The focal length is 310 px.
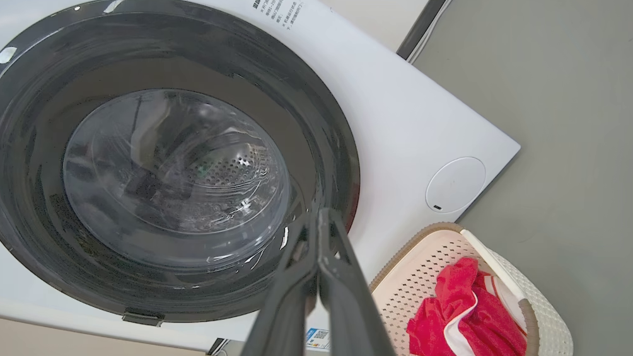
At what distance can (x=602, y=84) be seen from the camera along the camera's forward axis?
1.376ft

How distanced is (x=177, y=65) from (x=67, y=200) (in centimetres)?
25.5

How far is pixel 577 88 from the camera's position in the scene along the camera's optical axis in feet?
1.472

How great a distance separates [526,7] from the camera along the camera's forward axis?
58.4cm

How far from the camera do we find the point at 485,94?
0.601m

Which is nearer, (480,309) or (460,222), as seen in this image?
(480,309)

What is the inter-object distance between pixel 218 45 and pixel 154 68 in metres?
0.076

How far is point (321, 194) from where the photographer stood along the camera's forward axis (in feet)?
1.410

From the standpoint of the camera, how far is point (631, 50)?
1.301 ft

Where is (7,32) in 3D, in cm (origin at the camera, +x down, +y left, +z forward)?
(-15.1, 32.2, 29.5)

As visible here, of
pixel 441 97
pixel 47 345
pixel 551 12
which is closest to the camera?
pixel 441 97

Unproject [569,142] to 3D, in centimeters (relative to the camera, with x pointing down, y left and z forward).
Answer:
(-5.2, -36.9, 43.9)

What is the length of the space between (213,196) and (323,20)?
0.971 ft

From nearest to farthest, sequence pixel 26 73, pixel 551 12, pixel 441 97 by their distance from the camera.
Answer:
pixel 26 73, pixel 441 97, pixel 551 12

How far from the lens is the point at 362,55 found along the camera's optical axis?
0.355 meters

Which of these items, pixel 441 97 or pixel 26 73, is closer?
pixel 26 73

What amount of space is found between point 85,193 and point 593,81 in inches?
29.27

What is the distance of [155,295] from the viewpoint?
0.494 metres

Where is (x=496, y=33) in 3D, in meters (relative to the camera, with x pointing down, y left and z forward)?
(-0.304, -0.379, 0.628)

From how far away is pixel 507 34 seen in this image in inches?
23.86

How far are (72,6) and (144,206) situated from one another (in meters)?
0.278

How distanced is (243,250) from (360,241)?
0.189m
